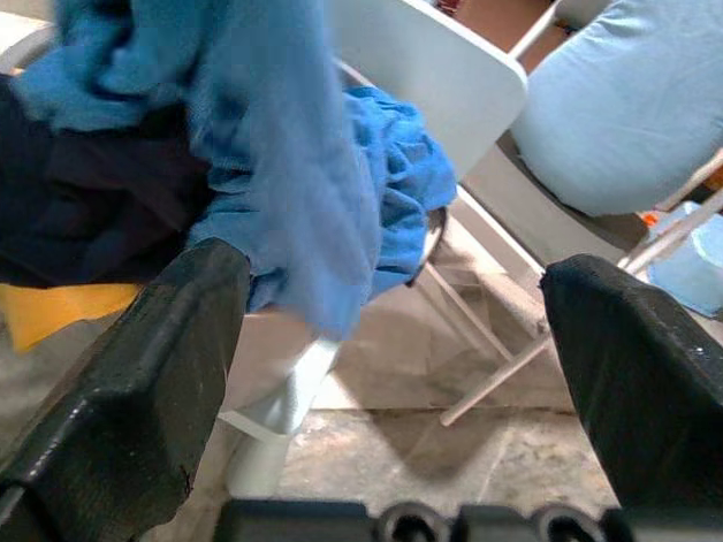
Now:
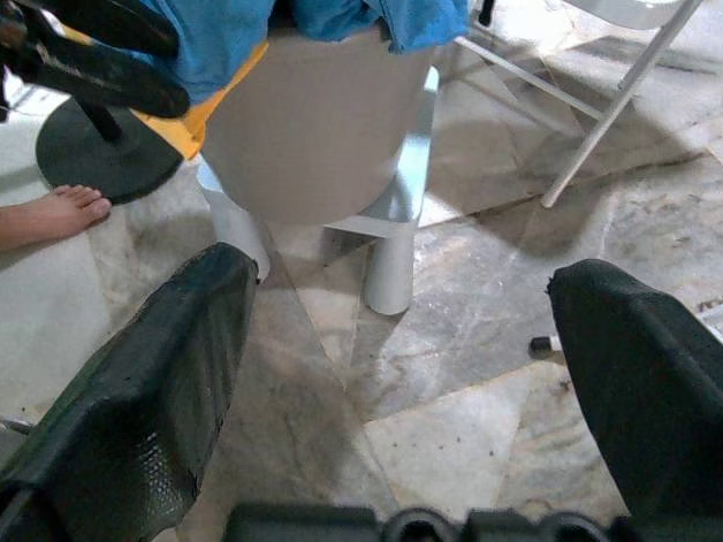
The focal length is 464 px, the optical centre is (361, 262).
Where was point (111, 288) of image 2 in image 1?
out of view
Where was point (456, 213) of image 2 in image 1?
[354, 404]
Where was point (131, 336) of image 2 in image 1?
on the gripper
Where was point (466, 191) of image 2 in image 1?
[371, 383]
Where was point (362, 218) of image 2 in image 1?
[237, 414]
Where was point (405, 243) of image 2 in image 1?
[277, 448]
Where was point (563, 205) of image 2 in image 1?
[460, 427]
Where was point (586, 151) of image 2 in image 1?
[490, 386]
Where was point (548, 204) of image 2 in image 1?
[446, 422]
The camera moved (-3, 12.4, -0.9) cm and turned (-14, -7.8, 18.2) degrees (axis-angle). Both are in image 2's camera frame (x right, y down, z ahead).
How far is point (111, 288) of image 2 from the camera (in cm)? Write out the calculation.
Same point in image 1: out of view, so can't triangulate
Estimated depth ~ 83.9 cm
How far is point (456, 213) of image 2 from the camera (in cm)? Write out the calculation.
Same point in image 1: (354, 404)
Lens distortion: small
Corrected for the turn = (354, 404) rotated by (14, 7.8, -18.2) degrees = (442, 275)
Shift in y = 275 - 213 = 62 px
Pixels from centre = 275 - 262 = 13 px
Depth = (focal length * move down - pixels from centre * move ahead) / shift = (464 * 12.4 - 13 * (-0.9)) / 62 = (5753.6 - (-11.7)) / 62 = 5765.3 / 62 = 93.0 cm
